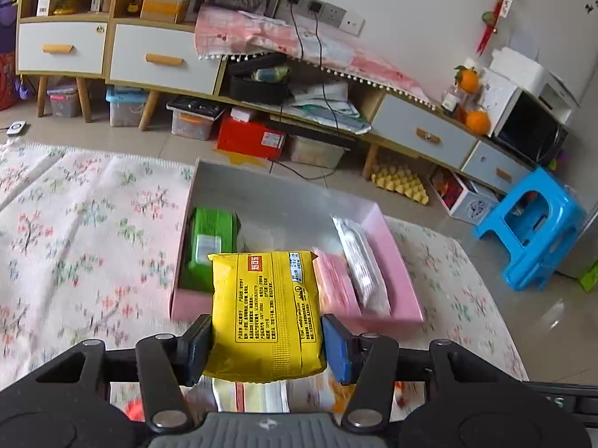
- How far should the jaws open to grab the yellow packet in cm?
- Approximately 4.5 cm.
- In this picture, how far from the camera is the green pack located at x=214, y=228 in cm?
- Approximately 30.2 cm.
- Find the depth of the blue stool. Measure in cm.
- Approximately 97.6 cm.
